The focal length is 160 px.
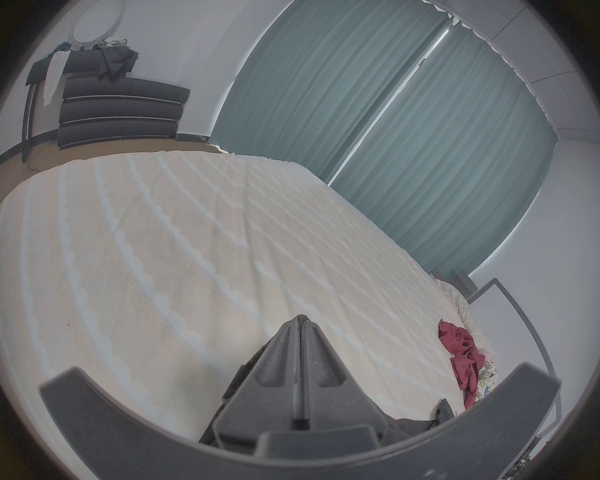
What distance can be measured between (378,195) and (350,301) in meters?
1.28

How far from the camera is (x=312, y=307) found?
0.26 meters

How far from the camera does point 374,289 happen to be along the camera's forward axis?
1.367 ft

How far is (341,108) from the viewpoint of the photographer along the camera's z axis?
1.14 m

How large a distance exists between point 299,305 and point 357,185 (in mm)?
1362

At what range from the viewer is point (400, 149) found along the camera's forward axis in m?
1.11

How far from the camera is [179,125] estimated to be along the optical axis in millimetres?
1233

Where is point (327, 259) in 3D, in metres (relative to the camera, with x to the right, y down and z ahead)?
(0.071, 0.049, 0.398)

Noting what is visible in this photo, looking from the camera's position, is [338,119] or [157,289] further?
[338,119]

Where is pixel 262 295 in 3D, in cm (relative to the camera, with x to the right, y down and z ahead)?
(-5.2, 7.9, 22.4)

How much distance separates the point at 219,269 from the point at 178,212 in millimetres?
134

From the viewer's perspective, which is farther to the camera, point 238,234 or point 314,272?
point 314,272

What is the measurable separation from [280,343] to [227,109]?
2.22 metres

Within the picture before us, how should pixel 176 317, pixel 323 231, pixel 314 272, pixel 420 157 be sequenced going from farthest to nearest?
1. pixel 420 157
2. pixel 323 231
3. pixel 314 272
4. pixel 176 317

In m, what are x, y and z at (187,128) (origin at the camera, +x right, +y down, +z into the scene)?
(-1.231, -1.222, 1.346)

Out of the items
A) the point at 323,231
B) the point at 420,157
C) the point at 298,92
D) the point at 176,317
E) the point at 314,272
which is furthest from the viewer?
the point at 298,92

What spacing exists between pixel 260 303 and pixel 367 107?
160.0cm

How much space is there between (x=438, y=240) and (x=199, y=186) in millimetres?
1846

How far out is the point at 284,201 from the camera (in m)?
0.51

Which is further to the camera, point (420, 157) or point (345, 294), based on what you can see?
point (420, 157)

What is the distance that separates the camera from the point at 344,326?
262 millimetres

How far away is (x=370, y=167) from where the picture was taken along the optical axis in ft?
4.14

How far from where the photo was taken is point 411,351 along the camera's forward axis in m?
0.30
